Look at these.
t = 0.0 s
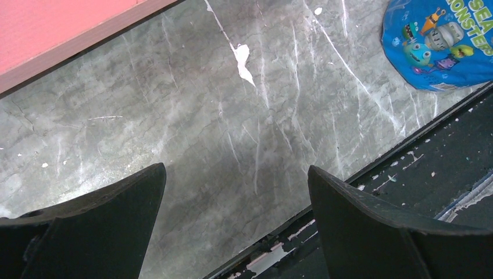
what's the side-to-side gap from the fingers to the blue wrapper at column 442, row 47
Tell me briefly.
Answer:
From here, 15.1 cm to the right.
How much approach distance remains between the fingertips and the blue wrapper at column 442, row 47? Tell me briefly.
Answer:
9.1 cm or so.
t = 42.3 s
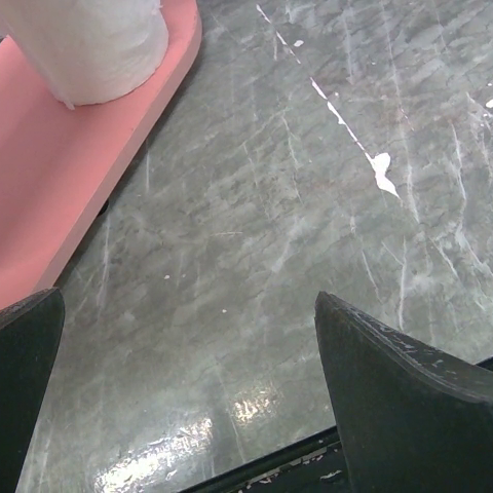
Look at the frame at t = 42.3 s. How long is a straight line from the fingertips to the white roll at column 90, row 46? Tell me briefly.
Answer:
approx 20.9 cm
